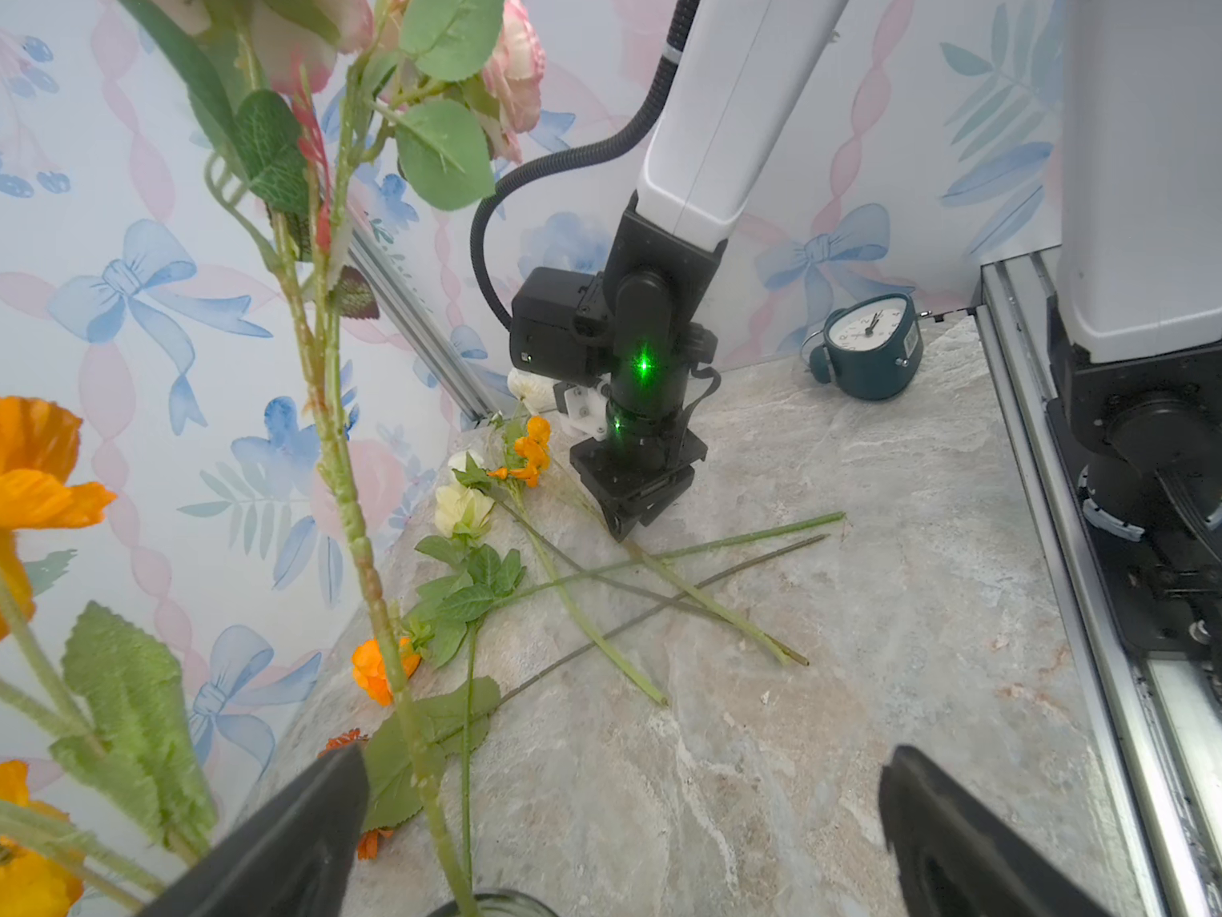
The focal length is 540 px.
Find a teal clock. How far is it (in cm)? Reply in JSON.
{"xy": [866, 356], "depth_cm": 49.1}
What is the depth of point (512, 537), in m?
0.627
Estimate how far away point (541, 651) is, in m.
0.499
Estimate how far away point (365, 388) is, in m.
0.739
